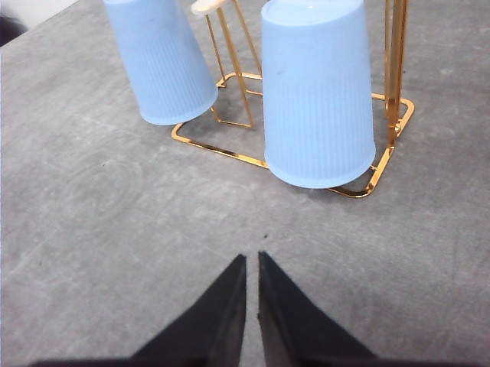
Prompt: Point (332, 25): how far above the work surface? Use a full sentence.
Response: Point (332, 25) is 0.142 m above the work surface.

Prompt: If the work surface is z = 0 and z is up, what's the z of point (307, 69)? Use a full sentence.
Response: Point (307, 69) is 0.122 m above the work surface.

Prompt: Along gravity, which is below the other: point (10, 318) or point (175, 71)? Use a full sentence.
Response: Of point (10, 318) and point (175, 71), point (10, 318) is lower.

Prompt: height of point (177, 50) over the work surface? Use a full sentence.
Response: Relative to the work surface, the height of point (177, 50) is 0.102 m.

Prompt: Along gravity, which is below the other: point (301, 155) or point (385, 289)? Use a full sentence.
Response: Of point (301, 155) and point (385, 289), point (385, 289) is lower.

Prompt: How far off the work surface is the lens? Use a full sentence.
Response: The camera is 0.231 m above the work surface.

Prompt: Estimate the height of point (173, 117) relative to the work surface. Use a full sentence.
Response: Point (173, 117) is 0.048 m above the work surface.

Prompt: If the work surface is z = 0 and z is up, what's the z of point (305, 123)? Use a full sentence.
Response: Relative to the work surface, the height of point (305, 123) is 0.089 m.

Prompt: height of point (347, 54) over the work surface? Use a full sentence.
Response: Measured up from the work surface, point (347, 54) is at 0.124 m.

